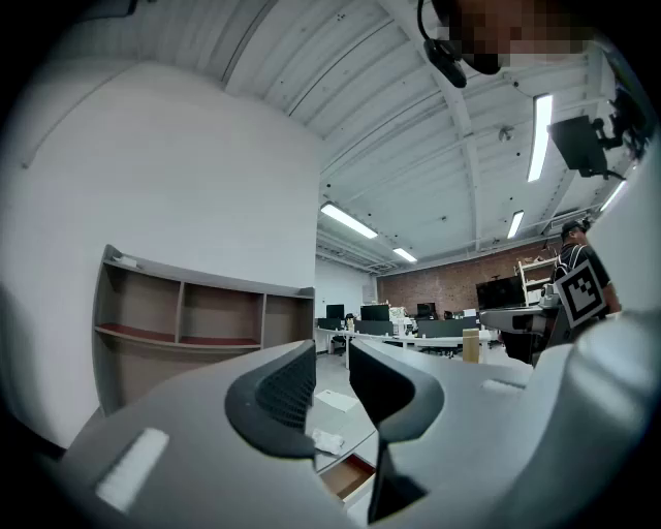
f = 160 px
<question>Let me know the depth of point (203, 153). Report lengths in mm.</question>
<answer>Around 596 mm.</answer>
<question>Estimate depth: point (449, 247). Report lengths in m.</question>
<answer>3.921 m.</answer>
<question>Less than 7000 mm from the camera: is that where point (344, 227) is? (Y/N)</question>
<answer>Y</answer>
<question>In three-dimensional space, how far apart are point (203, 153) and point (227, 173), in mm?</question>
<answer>roughly 189 mm</answer>
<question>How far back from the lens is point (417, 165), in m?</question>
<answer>It's about 1.597 m away.</answer>
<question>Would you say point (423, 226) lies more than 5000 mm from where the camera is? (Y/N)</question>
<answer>N</answer>
